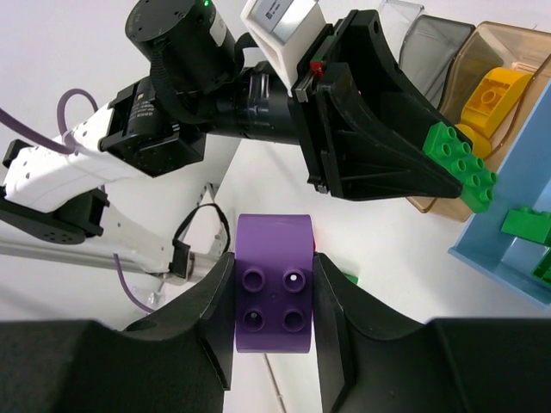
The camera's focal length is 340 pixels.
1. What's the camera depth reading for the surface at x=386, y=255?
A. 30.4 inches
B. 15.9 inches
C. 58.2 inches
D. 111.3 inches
B. 15.9 inches
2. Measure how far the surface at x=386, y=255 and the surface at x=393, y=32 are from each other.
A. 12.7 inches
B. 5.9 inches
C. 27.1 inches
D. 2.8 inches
A. 12.7 inches
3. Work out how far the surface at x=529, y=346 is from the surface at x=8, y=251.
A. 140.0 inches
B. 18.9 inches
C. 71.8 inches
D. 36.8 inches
D. 36.8 inches
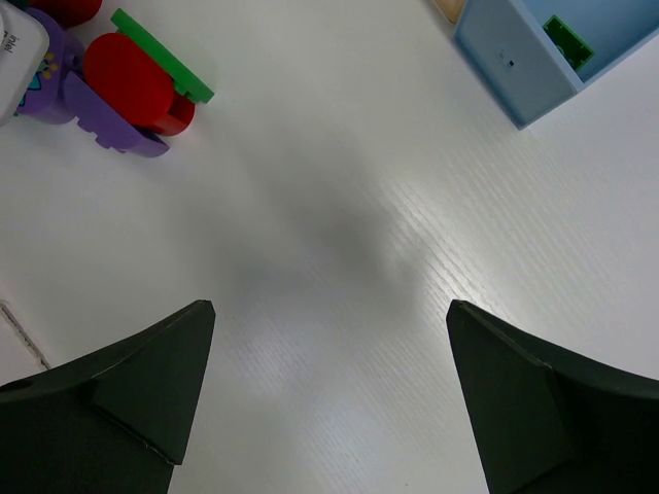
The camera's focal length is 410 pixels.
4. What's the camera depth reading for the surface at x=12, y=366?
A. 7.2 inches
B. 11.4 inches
B. 11.4 inches
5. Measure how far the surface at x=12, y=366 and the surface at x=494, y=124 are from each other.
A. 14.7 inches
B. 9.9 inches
A. 14.7 inches
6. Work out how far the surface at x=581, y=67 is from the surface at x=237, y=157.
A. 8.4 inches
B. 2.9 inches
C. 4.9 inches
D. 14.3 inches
A. 8.4 inches
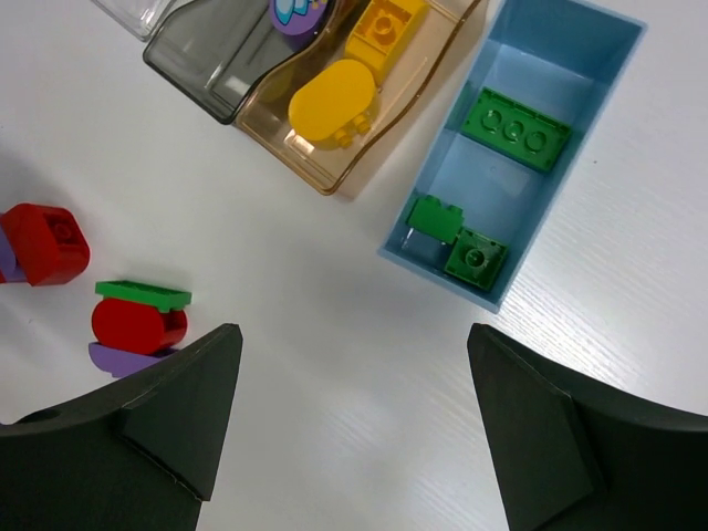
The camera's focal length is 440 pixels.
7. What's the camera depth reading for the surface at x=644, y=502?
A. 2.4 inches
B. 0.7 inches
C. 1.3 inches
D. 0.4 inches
A. 2.4 inches
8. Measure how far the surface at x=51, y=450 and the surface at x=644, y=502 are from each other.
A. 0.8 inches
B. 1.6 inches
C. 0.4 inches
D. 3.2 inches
D. 3.2 inches
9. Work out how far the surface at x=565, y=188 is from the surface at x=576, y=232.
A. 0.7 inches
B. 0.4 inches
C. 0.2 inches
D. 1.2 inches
D. 1.2 inches
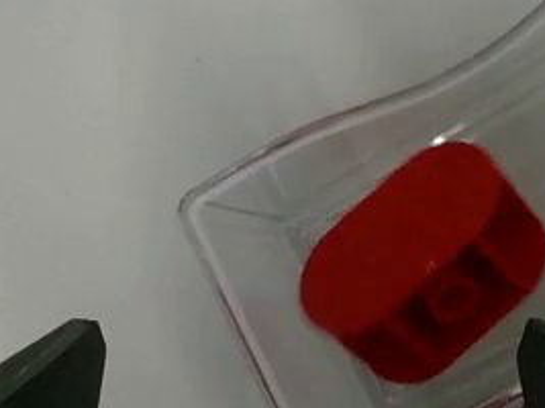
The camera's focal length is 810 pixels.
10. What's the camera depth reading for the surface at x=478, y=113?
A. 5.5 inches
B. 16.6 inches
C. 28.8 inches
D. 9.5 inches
D. 9.5 inches
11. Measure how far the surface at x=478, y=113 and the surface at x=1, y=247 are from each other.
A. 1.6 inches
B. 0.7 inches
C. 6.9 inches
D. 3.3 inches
C. 6.9 inches
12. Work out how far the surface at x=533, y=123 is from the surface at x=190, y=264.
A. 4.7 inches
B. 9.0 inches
A. 4.7 inches
